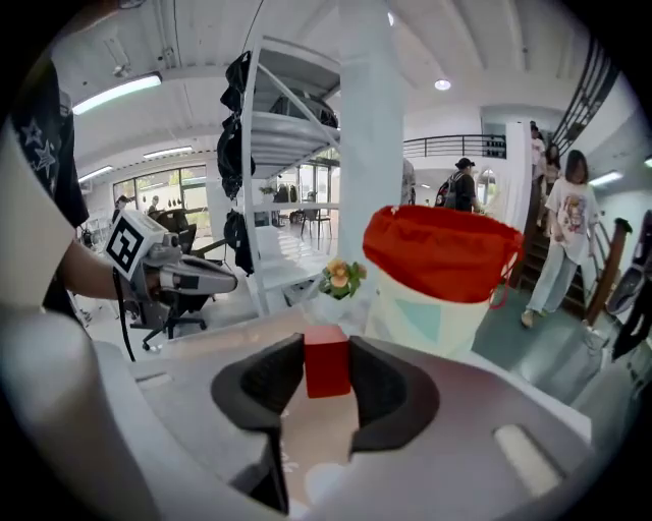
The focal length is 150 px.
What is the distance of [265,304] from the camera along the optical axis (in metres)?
0.751

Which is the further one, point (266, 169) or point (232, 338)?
point (266, 169)

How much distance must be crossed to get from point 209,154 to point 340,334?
5.899 meters

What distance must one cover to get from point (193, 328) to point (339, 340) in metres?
1.811

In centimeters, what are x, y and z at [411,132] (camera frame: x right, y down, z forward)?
(301.5, -466.8, 427.5)

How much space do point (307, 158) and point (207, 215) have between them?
14.479 ft

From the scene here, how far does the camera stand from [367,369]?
0.077 meters

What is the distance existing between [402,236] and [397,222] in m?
0.018

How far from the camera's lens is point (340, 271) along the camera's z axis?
33.1 cm

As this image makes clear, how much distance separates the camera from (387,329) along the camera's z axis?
19.3cm

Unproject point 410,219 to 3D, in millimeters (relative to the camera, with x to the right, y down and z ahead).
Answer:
(136, -69, 236)

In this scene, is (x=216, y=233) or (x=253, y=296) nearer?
(x=253, y=296)

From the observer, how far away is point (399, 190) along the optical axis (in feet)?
2.369

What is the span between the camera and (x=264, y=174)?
1731 mm

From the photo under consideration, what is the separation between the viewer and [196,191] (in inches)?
140.66

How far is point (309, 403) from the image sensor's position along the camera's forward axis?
0.616 ft

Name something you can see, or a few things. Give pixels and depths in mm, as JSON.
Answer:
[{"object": "red-lined container", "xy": [444, 254], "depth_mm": 128}, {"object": "red block", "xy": [327, 361], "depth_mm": 94}]

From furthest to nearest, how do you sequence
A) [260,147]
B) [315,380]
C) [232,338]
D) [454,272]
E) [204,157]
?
[204,157] > [260,147] > [232,338] > [454,272] > [315,380]
